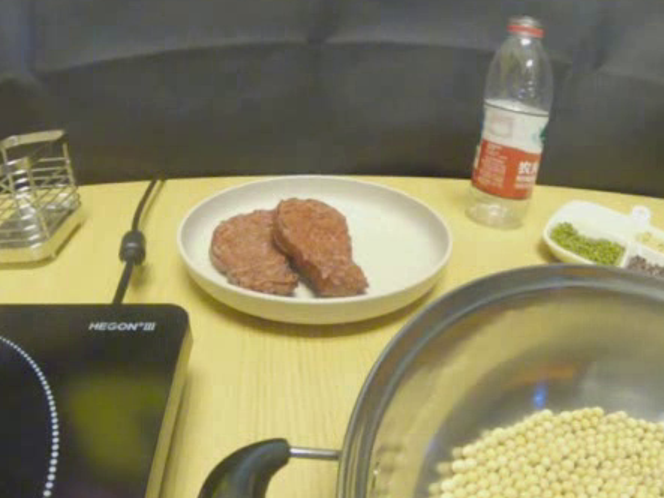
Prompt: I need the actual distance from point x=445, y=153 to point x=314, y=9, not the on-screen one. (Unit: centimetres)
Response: Looks like 24.5 cm.

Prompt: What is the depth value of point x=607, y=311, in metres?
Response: 0.243 m from the camera.

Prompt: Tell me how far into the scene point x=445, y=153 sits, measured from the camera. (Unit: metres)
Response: I'd say 0.562 m.

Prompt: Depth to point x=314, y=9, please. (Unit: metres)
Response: Looks like 0.467 m.

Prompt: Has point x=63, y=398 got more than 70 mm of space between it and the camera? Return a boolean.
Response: True

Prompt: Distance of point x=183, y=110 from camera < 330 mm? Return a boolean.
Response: False

